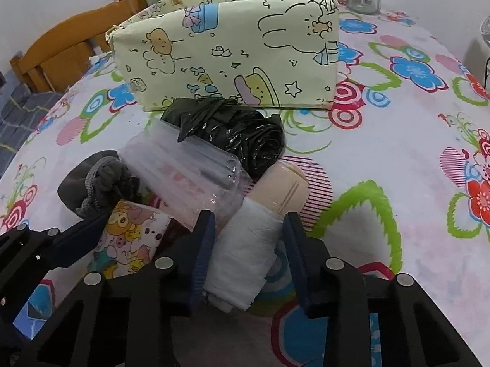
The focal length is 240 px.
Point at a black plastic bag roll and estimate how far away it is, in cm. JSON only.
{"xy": [227, 133], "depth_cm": 14.8}
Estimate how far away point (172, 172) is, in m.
0.15
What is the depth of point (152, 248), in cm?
10.4
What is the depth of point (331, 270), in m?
0.07
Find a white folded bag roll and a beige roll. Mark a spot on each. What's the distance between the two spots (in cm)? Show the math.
White folded bag roll: pixel (247, 253), depth: about 10.7 cm
Beige roll: pixel (284, 189), depth: about 12.5 cm
Offset across the image: about 3.5 cm
Depth offset = 12.5 - 10.7 = 1.8 cm
Distance = sqrt(offset across the image^2 + depth offset^2) = sqrt(3.5^2 + 1.8^2) = 3.9 cm
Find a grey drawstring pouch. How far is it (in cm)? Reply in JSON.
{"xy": [96, 184], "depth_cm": 13.1}
